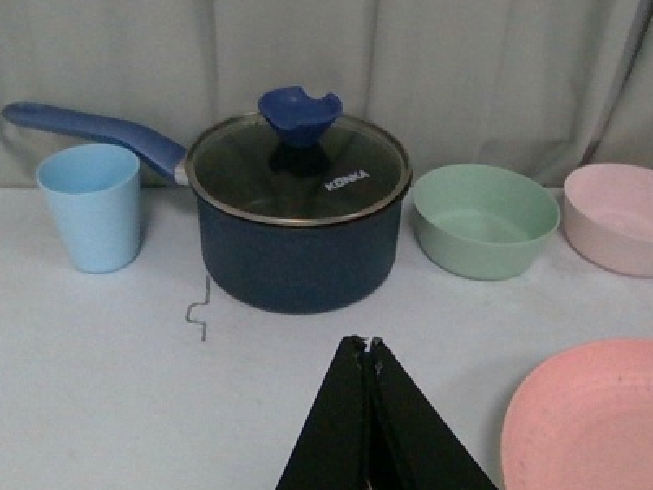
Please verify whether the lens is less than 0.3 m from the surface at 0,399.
Nope
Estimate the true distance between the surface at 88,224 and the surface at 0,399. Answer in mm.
135 mm
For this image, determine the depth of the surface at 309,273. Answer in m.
0.457 m
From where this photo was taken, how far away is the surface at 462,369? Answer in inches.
17.7 in
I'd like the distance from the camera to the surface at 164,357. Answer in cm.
44.5 cm
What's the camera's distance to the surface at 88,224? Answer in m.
0.474 m
